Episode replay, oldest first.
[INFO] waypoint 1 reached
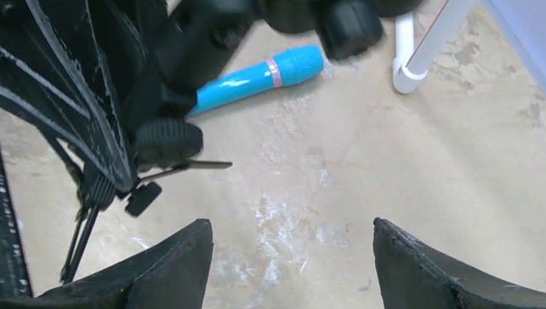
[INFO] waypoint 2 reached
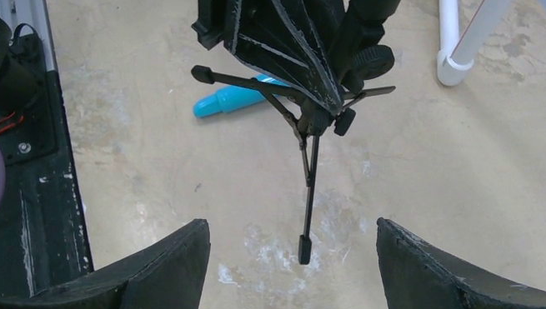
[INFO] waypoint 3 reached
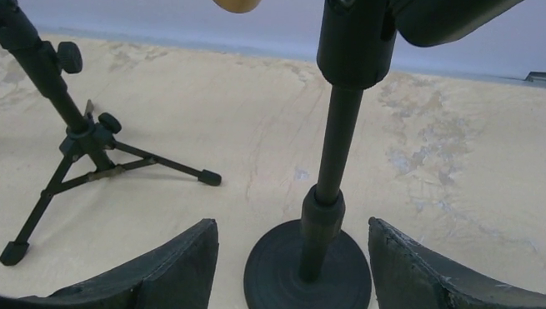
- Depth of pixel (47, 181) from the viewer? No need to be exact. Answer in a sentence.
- The picture puts pixel (47, 181) at a depth of 376mm.
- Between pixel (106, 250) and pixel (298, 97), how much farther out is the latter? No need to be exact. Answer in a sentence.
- Seen from the camera, pixel (298, 97) lies further off than pixel (106, 250) by about 113mm.
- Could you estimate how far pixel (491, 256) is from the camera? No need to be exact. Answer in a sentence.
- Pixel (491, 256) is at a depth of 323mm.
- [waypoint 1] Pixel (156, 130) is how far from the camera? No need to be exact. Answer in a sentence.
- Looking through the camera, pixel (156, 130) is about 127mm away.
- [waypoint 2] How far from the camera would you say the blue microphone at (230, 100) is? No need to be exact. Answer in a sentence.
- The distance between the camera and the blue microphone at (230, 100) comes out to 465mm.
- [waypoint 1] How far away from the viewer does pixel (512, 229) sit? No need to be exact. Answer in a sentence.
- Pixel (512, 229) has a depth from the camera of 432mm.
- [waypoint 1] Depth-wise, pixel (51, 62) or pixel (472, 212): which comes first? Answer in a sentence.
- Of the two, pixel (51, 62) and pixel (472, 212), the one nearest the camera is pixel (51, 62).
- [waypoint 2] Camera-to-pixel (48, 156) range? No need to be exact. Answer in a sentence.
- In camera coordinates, pixel (48, 156) has a depth of 481mm.
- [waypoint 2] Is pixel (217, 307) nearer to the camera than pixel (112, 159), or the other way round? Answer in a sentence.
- In the depth comparison of pixel (112, 159) and pixel (217, 307), the closer one is pixel (217, 307).
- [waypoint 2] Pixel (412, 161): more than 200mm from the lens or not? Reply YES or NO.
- YES
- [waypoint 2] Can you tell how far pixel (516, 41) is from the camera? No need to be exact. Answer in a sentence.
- The range from the camera to pixel (516, 41) is 498mm.
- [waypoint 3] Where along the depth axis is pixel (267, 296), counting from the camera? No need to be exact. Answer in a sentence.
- The camera is separated from pixel (267, 296) by 293mm.
